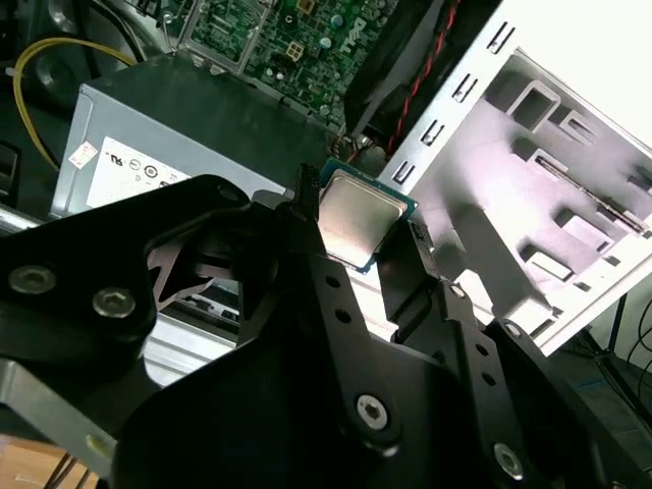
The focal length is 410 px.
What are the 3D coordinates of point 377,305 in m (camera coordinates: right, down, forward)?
(0.059, 0.072, 0.454)

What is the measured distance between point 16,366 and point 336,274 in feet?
0.200

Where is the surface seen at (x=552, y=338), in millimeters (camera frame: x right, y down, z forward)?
(275, 118, 482)

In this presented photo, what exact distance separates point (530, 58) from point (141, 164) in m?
0.299

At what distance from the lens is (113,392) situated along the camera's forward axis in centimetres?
6.4

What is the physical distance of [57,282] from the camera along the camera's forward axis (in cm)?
6.6

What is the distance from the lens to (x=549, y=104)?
296 mm

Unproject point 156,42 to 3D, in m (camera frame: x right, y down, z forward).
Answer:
(-0.130, -0.154, 0.309)

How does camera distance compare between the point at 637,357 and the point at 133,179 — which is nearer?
the point at 133,179

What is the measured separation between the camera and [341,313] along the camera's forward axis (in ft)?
0.276

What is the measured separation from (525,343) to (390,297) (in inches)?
1.76

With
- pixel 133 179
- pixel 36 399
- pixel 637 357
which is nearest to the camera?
pixel 36 399

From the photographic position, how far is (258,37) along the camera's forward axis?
0.297 metres

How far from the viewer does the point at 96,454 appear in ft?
0.203

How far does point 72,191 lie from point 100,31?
169 mm

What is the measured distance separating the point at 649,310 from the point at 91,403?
1768 millimetres

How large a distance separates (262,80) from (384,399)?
295mm

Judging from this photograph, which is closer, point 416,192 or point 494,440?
point 494,440

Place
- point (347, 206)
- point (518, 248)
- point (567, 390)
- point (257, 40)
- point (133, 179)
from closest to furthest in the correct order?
point (567, 390)
point (347, 206)
point (133, 179)
point (257, 40)
point (518, 248)

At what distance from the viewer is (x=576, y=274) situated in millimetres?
413

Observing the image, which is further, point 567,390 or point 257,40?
point 257,40

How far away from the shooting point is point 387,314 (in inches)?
5.45

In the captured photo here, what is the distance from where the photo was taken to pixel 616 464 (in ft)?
0.275
